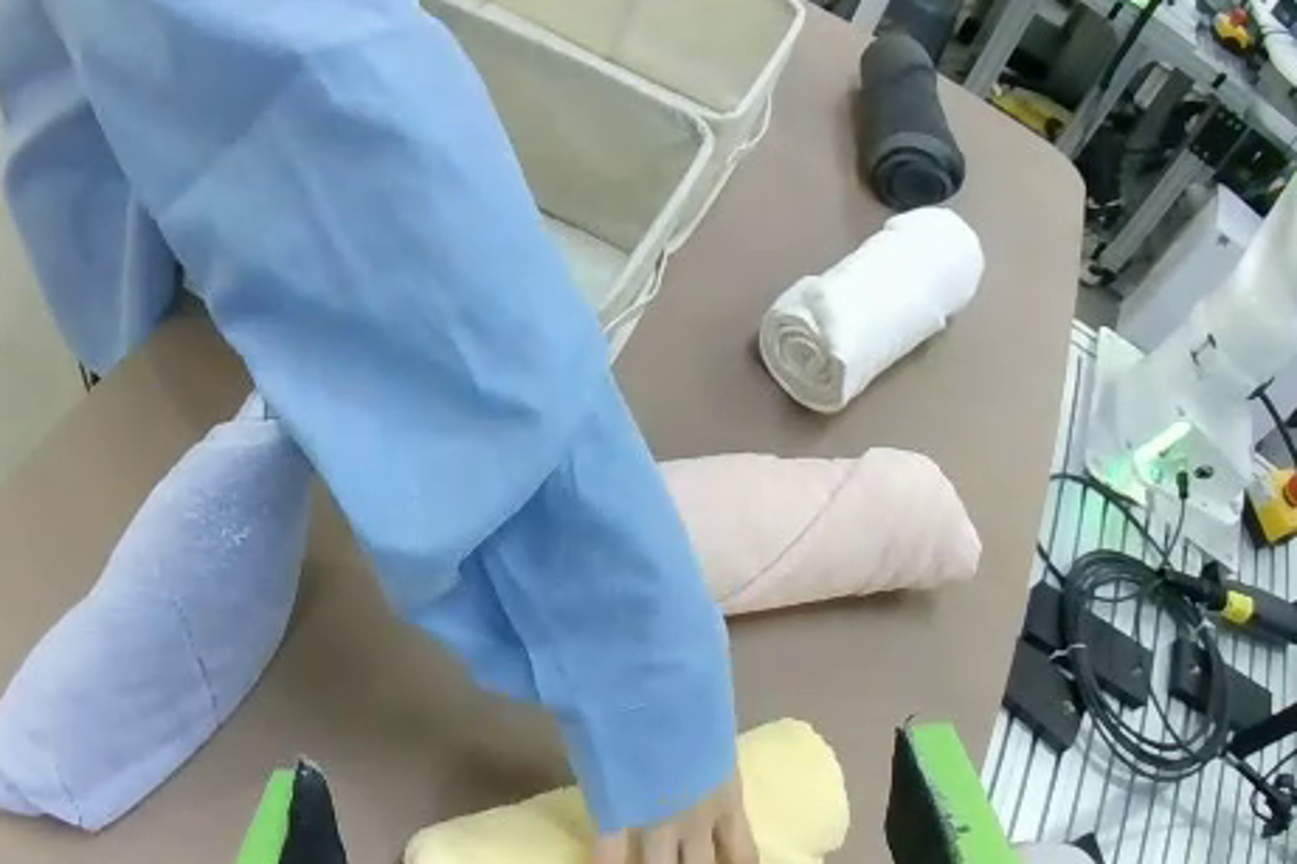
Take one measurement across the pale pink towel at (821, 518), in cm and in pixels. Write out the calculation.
True size ≈ 8.4 cm
Opposite edges: (813, 458), (833, 598)
Apparent size = √((833 − 813)² + (598 − 458)²) = 141 px
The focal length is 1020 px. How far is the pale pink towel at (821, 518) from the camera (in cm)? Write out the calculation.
Distance from the camera = focal length × true size ÷ apparent size = 1020 × 8.4 ÷ 141 = 60.8 cm
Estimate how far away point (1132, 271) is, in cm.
237.5
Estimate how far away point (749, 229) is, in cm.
78.4
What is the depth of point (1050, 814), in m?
0.73
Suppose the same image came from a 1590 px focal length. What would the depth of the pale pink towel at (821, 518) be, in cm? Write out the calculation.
Distance from the camera = focal length × true size ÷ apparent size = 1590 × 8.4 ÷ 141 = 94.7 cm
